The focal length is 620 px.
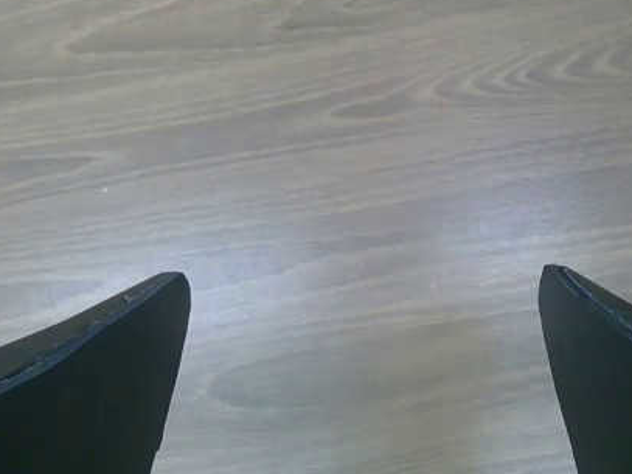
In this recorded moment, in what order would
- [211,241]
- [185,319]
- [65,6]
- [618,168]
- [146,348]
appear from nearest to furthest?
[146,348], [185,319], [618,168], [211,241], [65,6]

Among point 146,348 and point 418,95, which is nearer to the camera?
point 146,348

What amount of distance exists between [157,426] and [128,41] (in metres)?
0.296

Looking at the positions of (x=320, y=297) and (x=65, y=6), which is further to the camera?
(x=65, y=6)

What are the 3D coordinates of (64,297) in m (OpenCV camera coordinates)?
(-0.142, 0.034, 0.366)

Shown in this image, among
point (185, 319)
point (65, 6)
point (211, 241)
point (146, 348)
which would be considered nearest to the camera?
point (146, 348)

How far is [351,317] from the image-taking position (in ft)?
1.090

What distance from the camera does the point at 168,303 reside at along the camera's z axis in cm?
14.2

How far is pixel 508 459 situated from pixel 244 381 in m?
0.144

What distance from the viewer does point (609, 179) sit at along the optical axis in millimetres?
312

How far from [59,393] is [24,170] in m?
0.318

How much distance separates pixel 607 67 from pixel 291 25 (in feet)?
0.595

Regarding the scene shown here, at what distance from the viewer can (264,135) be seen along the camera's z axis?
0.352 meters

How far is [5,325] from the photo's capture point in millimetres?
371

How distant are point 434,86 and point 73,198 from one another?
0.713ft

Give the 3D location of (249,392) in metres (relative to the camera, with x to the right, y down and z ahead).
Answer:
(-0.035, 0.083, 0.339)

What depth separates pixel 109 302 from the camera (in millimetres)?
127

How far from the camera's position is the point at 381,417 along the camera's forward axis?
32.4cm

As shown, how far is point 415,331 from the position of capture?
0.325 meters

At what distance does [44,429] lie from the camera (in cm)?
9.4

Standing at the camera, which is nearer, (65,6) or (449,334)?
(449,334)

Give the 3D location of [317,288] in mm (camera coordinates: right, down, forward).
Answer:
(1, 28, 338)

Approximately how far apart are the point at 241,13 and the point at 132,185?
0.119 metres
